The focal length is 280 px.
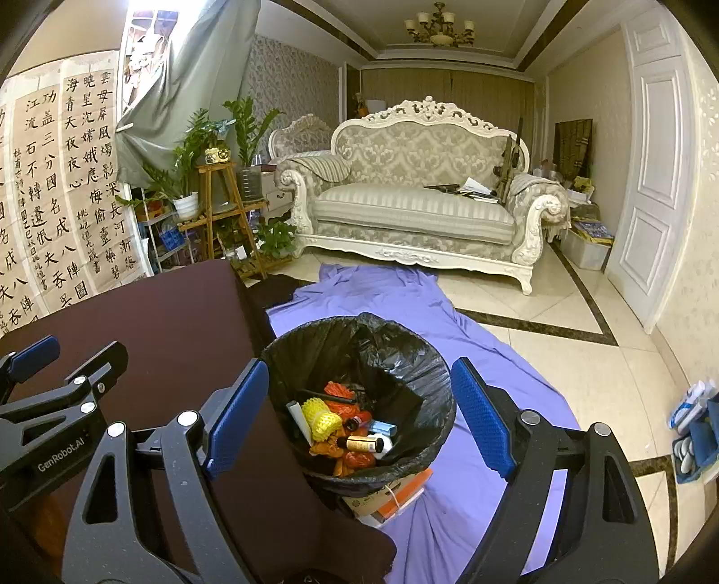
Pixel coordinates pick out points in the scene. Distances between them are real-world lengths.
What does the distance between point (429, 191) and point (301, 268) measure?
0.966 metres

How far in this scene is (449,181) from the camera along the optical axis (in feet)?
6.225

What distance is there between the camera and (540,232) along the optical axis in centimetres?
132.2

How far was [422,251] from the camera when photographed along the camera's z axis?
162.7 cm

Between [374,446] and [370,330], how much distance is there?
17.9cm

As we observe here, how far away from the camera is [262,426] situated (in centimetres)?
20.5

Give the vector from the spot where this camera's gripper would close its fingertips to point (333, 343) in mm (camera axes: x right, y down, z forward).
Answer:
(-46, 50, 317)

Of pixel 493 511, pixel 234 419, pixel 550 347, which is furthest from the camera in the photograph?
pixel 550 347

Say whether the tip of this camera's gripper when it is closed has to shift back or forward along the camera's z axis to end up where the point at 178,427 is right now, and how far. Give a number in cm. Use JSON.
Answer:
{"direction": "back", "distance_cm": 6.7}

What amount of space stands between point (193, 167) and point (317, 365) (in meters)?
1.389

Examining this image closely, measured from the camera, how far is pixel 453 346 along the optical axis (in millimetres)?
1150

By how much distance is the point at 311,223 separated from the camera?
1.794m

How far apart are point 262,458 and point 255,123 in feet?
5.687

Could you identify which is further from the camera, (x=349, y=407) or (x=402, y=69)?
(x=402, y=69)

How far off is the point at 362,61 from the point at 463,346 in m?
5.428

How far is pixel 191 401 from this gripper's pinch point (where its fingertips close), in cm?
19.8

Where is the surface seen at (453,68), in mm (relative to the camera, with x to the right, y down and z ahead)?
(1738, -4181, 3762)

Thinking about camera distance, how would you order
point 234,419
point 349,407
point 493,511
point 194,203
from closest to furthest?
point 234,419 < point 349,407 < point 493,511 < point 194,203

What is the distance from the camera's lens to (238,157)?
1364 mm

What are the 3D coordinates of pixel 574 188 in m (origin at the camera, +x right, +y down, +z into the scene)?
(2.256, -1.085, 2.127)

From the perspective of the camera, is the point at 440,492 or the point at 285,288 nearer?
the point at 440,492

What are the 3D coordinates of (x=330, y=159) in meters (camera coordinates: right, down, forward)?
(-0.230, -1.009, 1.961)

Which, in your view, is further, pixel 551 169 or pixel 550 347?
pixel 551 169

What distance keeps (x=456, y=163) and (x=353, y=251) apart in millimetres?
1038

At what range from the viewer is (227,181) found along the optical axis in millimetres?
1315

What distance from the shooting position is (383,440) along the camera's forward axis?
0.361 m

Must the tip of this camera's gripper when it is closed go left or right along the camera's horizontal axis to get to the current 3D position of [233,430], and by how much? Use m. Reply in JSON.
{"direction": "left", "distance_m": 0.043}
